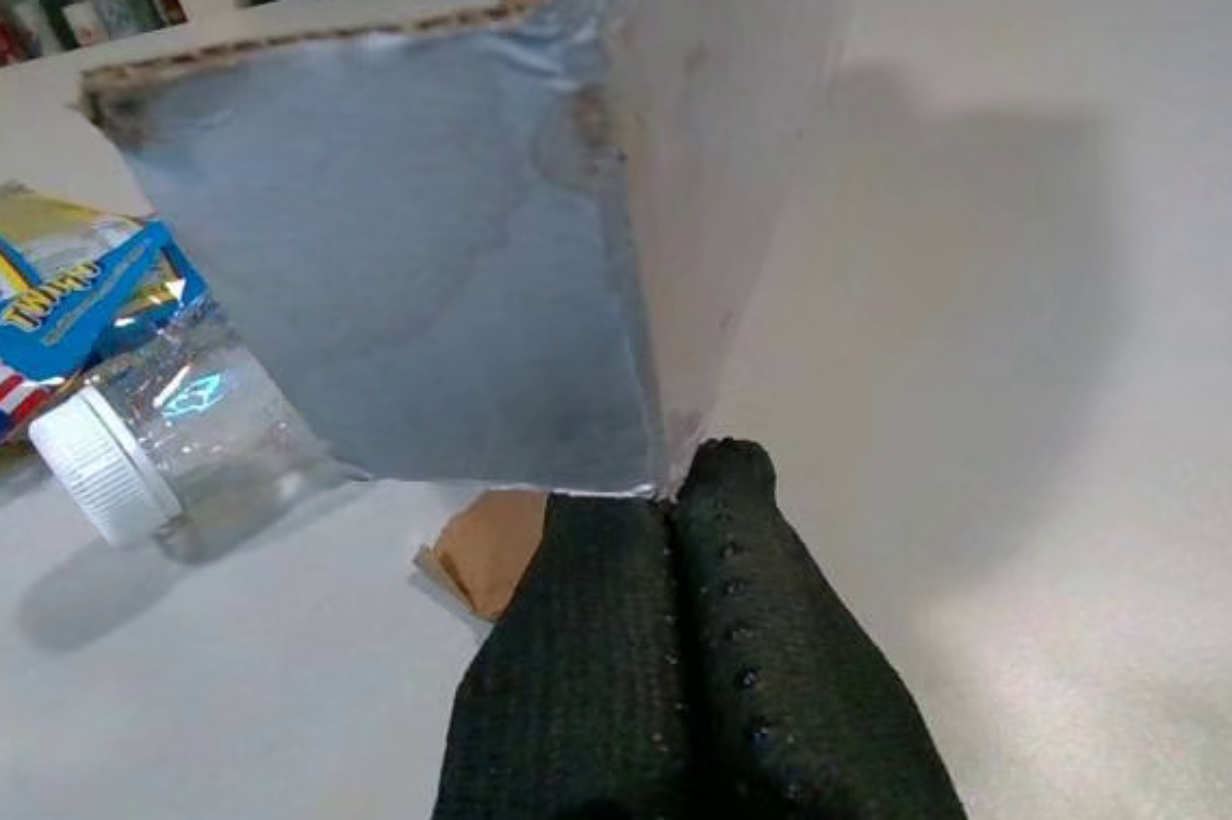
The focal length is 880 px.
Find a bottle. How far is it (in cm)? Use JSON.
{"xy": [183, 452], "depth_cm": 17.7}
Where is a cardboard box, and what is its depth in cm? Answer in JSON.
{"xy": [480, 231], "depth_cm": 6.0}
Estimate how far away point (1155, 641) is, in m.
0.131
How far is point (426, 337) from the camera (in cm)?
6.7
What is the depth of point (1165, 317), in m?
0.187
